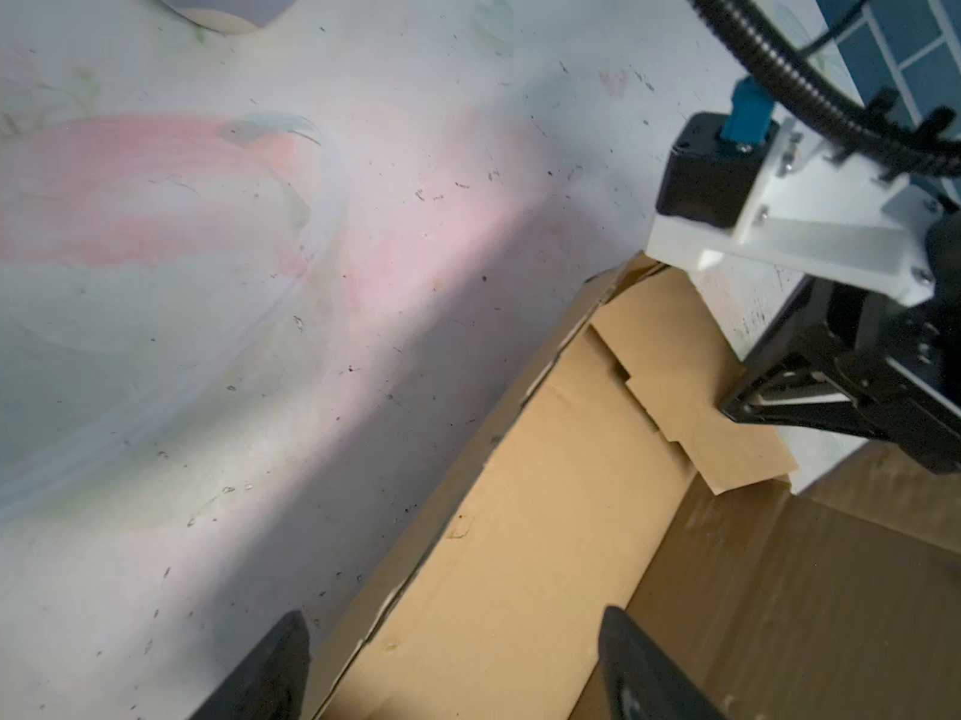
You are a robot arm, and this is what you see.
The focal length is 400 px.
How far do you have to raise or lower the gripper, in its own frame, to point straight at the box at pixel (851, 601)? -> down 0.082 metres
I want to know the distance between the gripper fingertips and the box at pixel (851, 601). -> 0.222 metres
